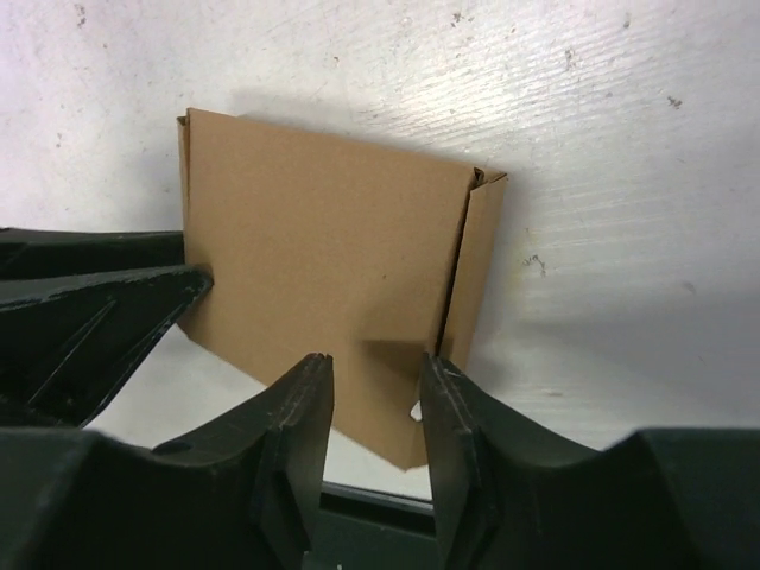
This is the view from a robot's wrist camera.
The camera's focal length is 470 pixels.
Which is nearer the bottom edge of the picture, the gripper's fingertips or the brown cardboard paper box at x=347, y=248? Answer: the gripper's fingertips
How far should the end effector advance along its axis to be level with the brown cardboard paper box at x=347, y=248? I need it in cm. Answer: 2.9 centimeters
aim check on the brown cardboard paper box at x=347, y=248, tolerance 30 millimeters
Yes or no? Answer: yes
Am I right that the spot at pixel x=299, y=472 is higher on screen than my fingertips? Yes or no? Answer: no
